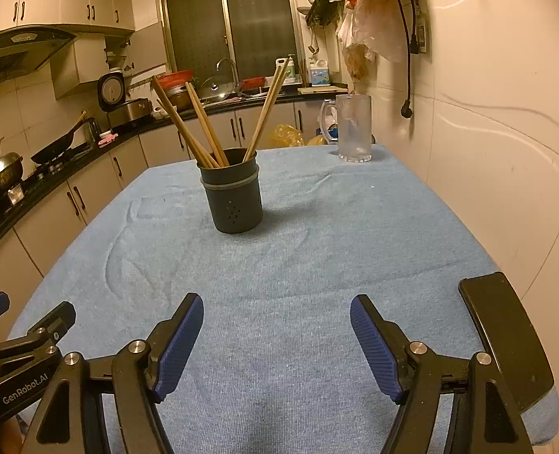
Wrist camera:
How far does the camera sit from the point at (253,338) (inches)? 8.0 in
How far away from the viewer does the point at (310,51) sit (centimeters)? 154.5 cm
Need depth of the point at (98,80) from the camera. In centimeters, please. 118.8 cm
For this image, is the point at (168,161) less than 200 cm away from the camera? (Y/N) Y
